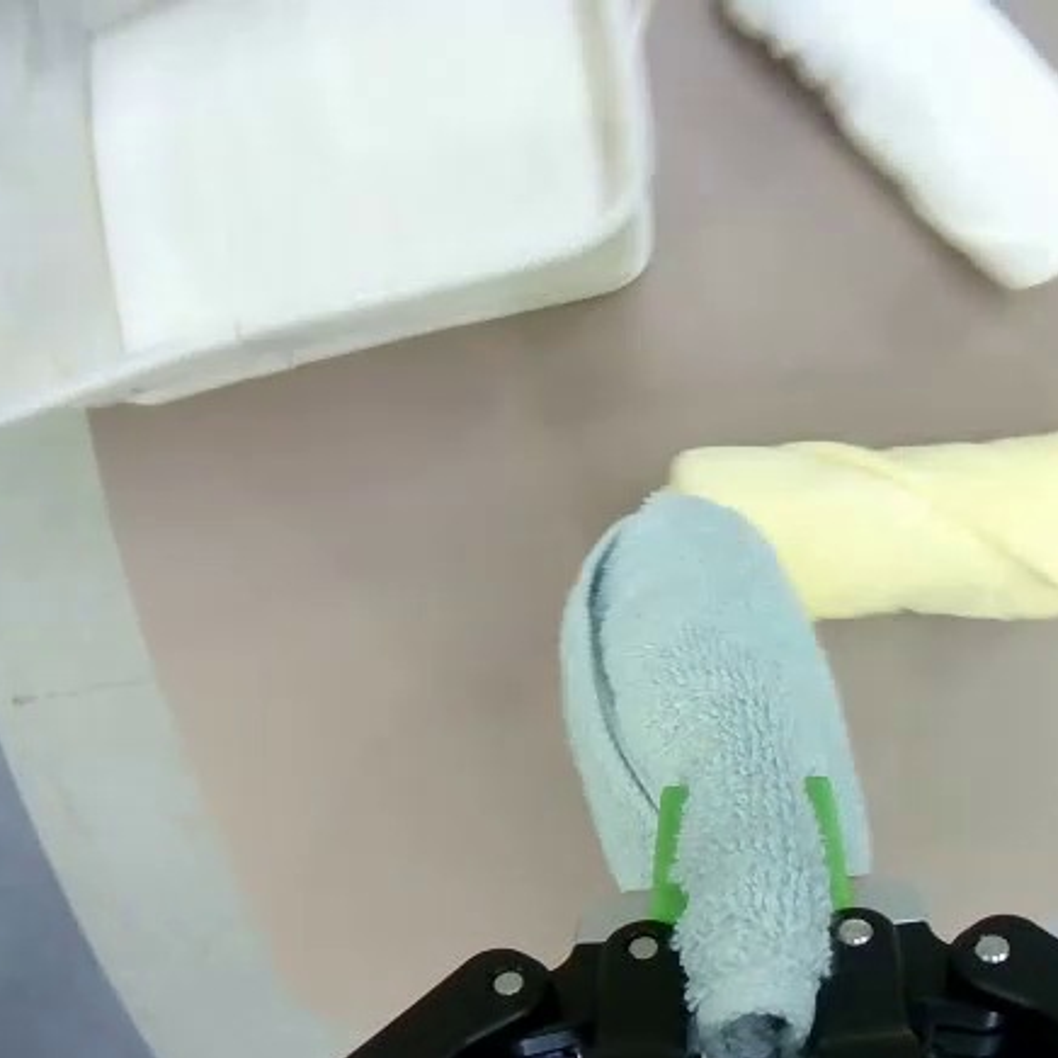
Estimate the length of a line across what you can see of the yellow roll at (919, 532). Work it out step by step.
True size: about 7.2 cm
Edges: (916, 448), (922, 613)
Size in pixels = sqrt((922 - 916)^2 + (613 - 448)^2) = 165 px
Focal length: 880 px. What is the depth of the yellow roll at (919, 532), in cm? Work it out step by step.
Depth = focal length * true size / size in pixels = 880 * 7.2 / 165 = 38.4 cm
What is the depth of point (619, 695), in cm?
16.7
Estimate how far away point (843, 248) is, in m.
0.388
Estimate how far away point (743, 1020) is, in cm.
10.0
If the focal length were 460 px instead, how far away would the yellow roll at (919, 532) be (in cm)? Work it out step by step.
Depth = focal length * true size / size in pixels = 460 * 7.2 / 165 = 20.1 cm
